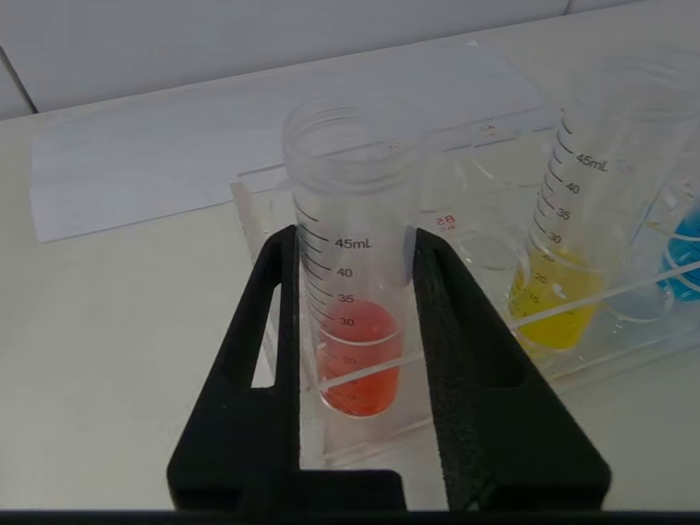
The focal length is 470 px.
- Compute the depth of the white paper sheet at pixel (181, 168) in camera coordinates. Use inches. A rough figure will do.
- 10 inches
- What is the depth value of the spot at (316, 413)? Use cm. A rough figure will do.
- 18 centimeters
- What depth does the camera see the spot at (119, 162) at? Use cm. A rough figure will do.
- 26 centimeters
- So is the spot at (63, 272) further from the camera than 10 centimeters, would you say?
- yes
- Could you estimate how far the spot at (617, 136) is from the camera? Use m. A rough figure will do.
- 0.12 meters
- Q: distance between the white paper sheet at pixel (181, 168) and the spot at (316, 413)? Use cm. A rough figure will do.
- 16 centimeters
